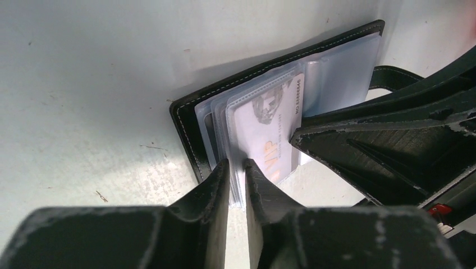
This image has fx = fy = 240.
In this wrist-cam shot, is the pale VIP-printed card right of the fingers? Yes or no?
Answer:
yes
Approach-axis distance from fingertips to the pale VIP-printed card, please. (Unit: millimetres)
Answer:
18
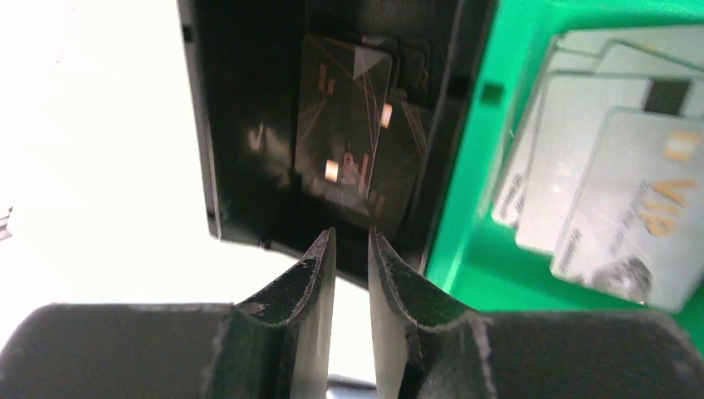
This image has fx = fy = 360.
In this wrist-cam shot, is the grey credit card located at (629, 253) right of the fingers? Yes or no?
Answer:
yes
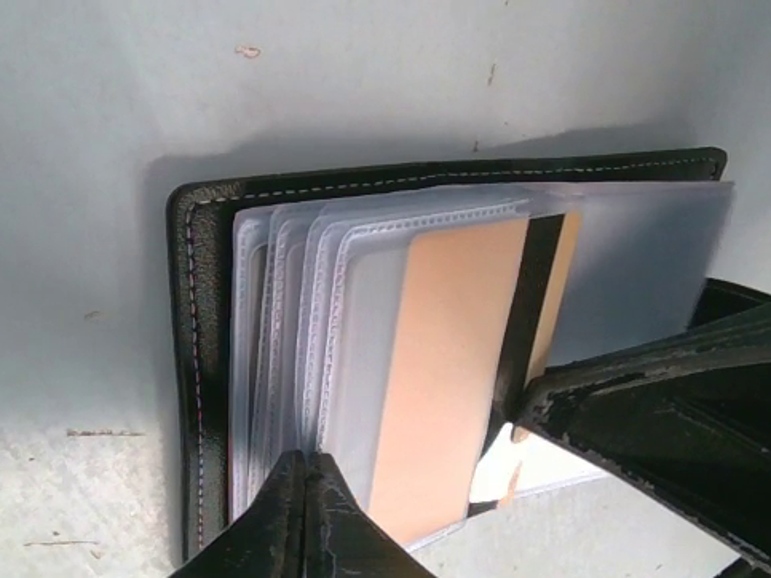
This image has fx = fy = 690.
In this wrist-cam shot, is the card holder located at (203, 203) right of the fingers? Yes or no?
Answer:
no
